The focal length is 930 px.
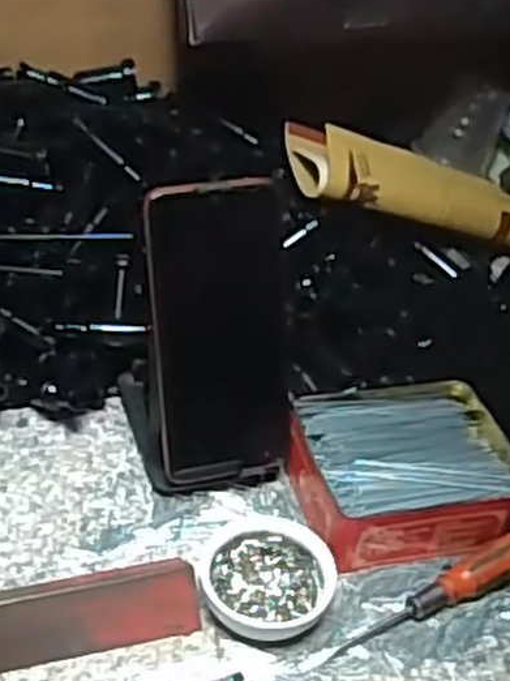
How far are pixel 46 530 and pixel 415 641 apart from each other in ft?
0.720

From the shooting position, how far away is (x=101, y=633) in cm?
47.3

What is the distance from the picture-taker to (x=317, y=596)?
1.621ft

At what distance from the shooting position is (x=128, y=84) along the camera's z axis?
2.410ft

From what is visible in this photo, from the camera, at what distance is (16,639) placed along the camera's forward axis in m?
0.459

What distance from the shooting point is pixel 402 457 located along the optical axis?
0.560 meters

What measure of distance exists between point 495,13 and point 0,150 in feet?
1.115

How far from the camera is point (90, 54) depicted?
0.734 meters

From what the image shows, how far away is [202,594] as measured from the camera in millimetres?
488

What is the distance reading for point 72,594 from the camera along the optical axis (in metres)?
0.470

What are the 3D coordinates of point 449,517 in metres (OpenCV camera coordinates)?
(0.110, 0.101, 0.525)

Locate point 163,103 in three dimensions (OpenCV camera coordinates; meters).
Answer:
(-0.071, -0.180, 0.751)

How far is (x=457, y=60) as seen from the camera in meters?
0.805

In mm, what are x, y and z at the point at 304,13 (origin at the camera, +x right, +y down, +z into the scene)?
(31, -208, 643)

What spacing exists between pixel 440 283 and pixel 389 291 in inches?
3.15
